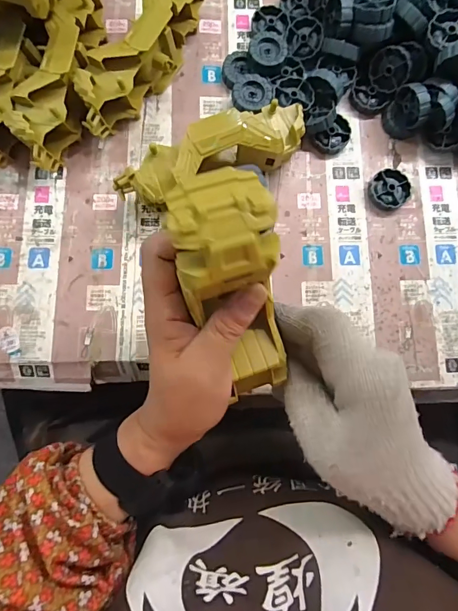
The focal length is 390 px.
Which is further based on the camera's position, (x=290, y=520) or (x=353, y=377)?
(x=290, y=520)

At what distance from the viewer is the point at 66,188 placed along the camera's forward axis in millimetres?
381

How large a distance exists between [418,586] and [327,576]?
52mm

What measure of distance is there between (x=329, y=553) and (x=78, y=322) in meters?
0.271

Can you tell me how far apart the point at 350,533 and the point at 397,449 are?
0.261 ft

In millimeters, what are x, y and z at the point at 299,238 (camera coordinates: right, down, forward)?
(69, -66, 376)

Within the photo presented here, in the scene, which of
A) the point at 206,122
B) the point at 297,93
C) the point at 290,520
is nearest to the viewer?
the point at 290,520

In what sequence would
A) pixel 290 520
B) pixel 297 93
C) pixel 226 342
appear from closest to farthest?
pixel 226 342
pixel 290 520
pixel 297 93

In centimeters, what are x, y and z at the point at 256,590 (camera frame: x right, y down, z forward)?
(1.8, 17.6, 25.7)

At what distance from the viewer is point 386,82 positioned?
37.2cm

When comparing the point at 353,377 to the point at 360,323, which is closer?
the point at 353,377

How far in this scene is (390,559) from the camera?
250mm

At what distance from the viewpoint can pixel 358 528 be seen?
0.903 feet

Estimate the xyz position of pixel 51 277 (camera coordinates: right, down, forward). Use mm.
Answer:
(-166, -27, 374)

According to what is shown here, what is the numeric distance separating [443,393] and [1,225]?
453 mm

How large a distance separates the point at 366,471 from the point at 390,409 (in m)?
0.039

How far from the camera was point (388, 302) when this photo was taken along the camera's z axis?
1.218 feet

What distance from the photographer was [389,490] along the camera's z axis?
241mm

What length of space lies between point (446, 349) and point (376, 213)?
0.475 feet

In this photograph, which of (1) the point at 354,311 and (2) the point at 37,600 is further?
(1) the point at 354,311

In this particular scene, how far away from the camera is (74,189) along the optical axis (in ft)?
1.249

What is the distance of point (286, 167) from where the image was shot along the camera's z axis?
0.382m

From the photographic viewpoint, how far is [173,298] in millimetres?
242
